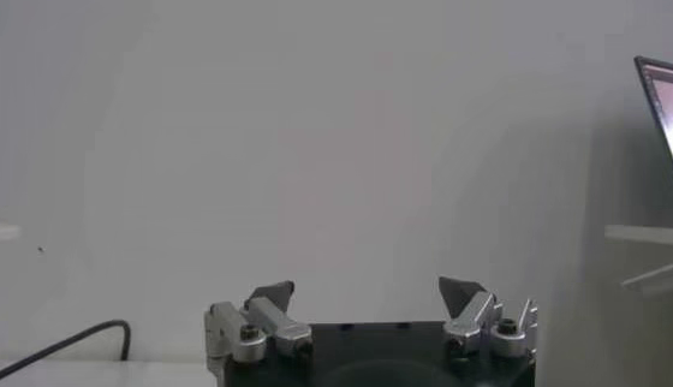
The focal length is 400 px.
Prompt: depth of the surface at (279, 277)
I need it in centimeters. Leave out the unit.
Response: 51.3

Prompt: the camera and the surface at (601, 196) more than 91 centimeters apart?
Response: No

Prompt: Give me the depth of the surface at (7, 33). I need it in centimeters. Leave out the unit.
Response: 50.5

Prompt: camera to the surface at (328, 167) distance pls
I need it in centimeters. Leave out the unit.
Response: 52.6

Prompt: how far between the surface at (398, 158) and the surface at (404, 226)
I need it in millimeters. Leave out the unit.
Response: 93

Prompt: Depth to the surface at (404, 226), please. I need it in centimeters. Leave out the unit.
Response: 53.4

